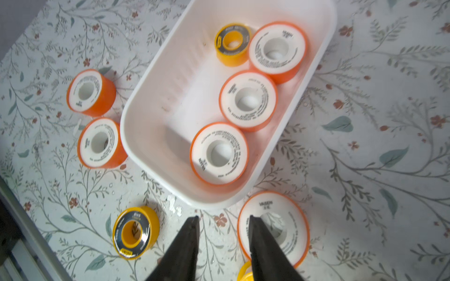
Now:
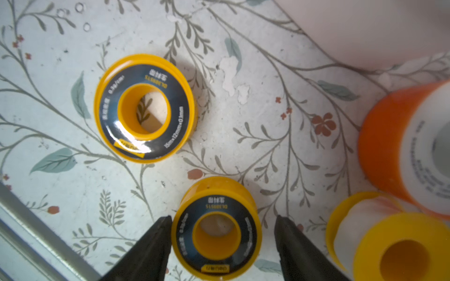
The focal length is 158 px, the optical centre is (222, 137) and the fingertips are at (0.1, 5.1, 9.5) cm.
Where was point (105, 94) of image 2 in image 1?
[117, 228]
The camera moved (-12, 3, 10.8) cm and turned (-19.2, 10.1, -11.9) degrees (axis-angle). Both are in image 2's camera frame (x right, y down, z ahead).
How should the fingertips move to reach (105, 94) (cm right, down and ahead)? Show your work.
Match in image 1: (117, 228)
Lens distortion: small, but non-square pixels can throw off triangulation
Depth ≈ 8.6 cm
Right of the camera = (x − centre x) × depth / focal length = (105 − 222) × 8.6 / 158 = -6.4 cm
Down from the camera = (y − centre y) × depth / focal length = (94 − 137) × 8.6 / 158 = -2.3 cm
From the fingertips = (right, down, depth) − fingertips = (-6.4, -2.3, 8.6) − (0.1, 5.1, 9.5) = (-6.5, -7.4, -0.9) cm
Would the fingertips close on that exact spot? no
